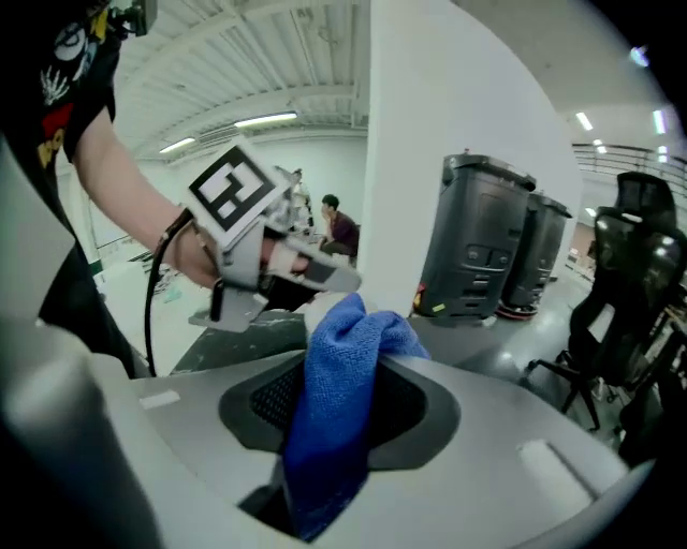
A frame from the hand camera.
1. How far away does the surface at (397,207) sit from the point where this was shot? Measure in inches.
20.1 inches
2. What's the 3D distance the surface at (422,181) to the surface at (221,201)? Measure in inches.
22.5 inches
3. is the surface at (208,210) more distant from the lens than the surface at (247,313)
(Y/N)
N
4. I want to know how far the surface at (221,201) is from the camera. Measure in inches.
3.7 inches
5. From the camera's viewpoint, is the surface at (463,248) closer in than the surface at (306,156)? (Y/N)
Y
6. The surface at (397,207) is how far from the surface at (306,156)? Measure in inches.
149.3 inches
